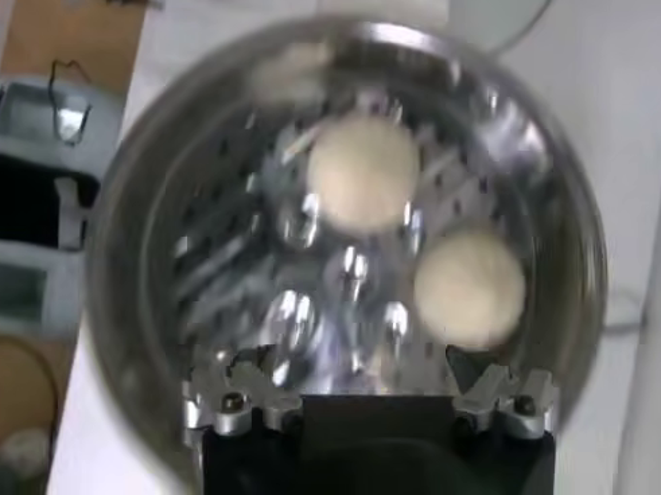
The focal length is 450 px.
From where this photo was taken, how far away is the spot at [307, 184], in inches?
approx. 12.1 inches
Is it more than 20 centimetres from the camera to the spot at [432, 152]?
yes
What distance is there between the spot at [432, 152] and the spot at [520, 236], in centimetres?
approx. 8.5 centimetres
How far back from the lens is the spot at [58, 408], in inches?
approx. 46.1 inches
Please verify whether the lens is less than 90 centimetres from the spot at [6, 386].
no
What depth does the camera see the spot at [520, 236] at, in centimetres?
approx. 30.6 centimetres
